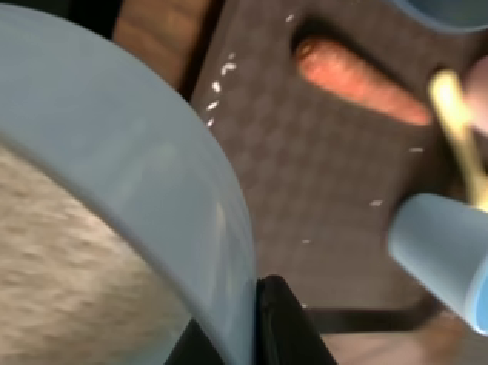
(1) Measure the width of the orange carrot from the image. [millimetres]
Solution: around 23 millimeters
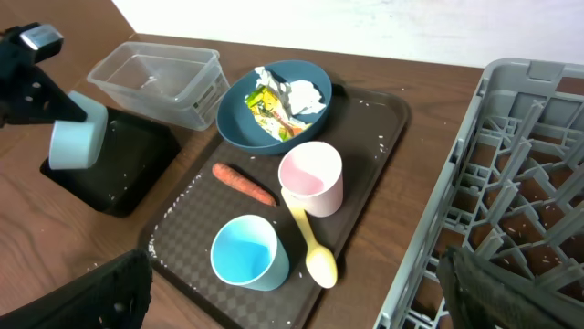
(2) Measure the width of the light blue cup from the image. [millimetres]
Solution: around 82 millimeters
